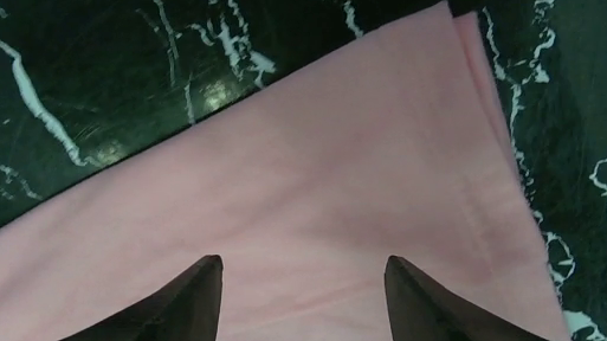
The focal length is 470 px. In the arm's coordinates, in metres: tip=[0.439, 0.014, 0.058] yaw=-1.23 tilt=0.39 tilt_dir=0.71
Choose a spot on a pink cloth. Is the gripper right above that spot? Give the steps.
Pink cloth: pixel (372, 155)
Going straight down, the gripper lands at: (321, 193)
Gap right in the image ≈ 0.020 m
Gap up in the image ≈ 0.017 m
Image right, in the arm's axes = (cos(yaw), sin(yaw)) = (cos(-1.23), sin(-1.23)) = (0.334, -0.942)
Image up, in the arm's axes = (-sin(yaw), cos(yaw)) = (0.942, 0.334)
Move = gap right * image right + gap up * image up = 0.020 * (0.334, -0.942) + 0.017 * (0.942, 0.334) = (0.023, -0.013) m
New position = tip + move = (0.439, 0.014) + (0.023, -0.013) = (0.462, 0.001) m
Distance to move = sqrt(0.023^2 + (-0.013)^2) = 0.026 m
Lined up (within 0.02 m)? 0.026 >= 0.02, so no
